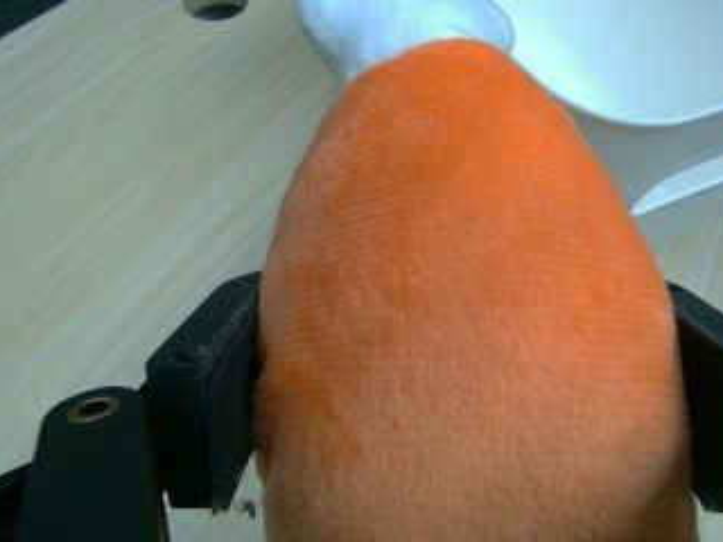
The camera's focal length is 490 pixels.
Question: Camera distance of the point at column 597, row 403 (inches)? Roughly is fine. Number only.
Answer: 2

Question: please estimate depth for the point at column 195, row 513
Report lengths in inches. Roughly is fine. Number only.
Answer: 9

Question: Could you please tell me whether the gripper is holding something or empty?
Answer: Holding something

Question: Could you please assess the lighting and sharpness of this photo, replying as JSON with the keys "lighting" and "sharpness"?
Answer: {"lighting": "adequately bright, with a cool tint", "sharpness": "slightly soft"}

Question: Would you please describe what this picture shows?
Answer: A black gripper holds a fuzzy orange plush object with a whitish end above a pale wood-grain surface, with a smooth white plastic item at the upper right.

